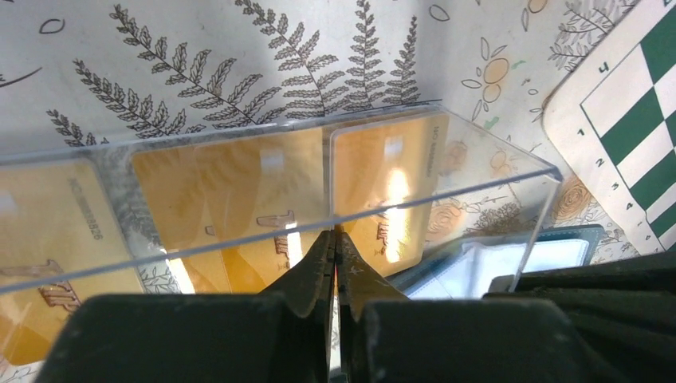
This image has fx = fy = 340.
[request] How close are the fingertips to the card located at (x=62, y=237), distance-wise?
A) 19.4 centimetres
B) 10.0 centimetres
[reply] B)
